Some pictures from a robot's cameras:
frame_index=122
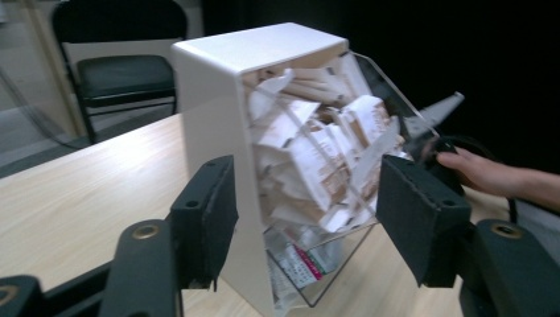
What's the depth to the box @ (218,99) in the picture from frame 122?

19 centimeters

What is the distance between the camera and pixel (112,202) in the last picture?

39 centimeters

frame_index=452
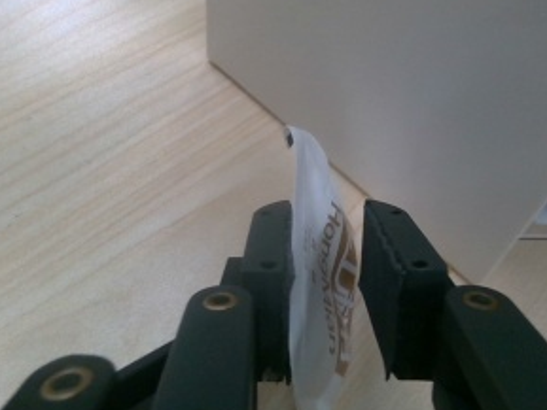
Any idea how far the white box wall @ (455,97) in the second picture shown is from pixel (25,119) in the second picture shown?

13 centimeters

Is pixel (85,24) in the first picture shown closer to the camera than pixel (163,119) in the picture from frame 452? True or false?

false

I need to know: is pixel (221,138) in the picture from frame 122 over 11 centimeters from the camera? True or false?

true

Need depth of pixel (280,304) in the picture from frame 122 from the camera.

28 centimeters

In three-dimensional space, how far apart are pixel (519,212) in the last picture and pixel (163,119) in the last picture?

11 centimeters

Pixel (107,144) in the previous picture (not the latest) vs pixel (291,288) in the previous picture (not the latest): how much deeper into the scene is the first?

22 centimeters

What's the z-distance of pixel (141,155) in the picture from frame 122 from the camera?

48 centimeters

